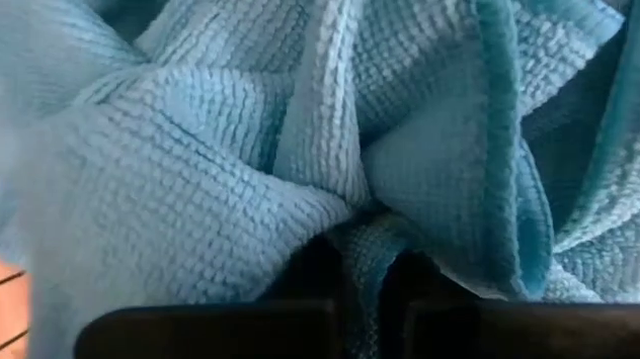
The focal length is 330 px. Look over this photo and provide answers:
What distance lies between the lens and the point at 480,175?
3.25 inches

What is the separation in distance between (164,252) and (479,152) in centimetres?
8.4

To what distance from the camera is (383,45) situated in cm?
8.9

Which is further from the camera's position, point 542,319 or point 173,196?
point 173,196

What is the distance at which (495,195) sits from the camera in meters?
0.082

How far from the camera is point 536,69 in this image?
0.087 meters

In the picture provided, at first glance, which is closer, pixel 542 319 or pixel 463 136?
pixel 542 319

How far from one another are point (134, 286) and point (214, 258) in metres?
0.024

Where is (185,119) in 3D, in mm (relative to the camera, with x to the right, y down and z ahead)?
(-35, -16, 86)

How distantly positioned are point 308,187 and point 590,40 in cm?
8.5

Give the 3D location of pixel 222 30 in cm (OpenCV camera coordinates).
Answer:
(-2.8, -4.2, 9.2)

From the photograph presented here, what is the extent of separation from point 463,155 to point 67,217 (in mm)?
107

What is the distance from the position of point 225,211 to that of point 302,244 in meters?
0.021

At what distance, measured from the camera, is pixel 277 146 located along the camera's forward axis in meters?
0.097

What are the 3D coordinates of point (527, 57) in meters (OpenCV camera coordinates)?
(0.055, -0.033, 0.086)

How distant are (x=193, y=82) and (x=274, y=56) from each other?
0.079ft

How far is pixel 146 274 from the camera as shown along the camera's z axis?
0.085 m

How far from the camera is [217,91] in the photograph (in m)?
0.091

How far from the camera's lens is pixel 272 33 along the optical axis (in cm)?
9.4

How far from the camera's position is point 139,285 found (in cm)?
8.6
